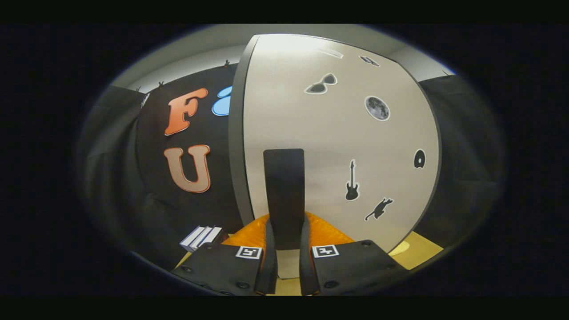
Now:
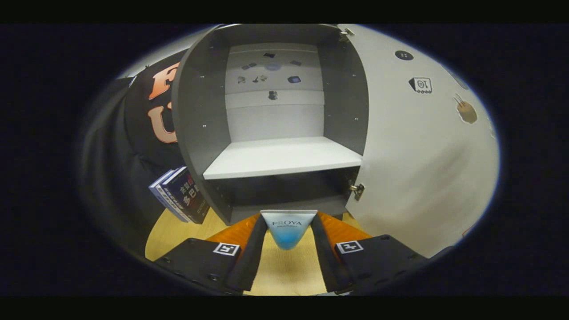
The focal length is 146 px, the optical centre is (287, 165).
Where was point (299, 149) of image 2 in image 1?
hidden
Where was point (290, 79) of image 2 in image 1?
hidden
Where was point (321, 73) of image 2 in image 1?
hidden
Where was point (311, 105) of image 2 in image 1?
hidden
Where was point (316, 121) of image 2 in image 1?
hidden
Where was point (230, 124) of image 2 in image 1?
hidden
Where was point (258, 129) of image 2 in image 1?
hidden
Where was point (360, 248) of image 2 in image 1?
on the gripper
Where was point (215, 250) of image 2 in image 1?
on the gripper
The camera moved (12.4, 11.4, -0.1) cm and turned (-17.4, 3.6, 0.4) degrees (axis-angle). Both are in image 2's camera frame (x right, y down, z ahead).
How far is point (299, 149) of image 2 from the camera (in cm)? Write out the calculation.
Match in image 1: hidden, so can't triangulate
Depth by eye ≈ 44.4 cm
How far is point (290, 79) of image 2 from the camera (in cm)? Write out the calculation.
Match in image 1: hidden, so can't triangulate
Depth by eye ≈ 46.0 cm
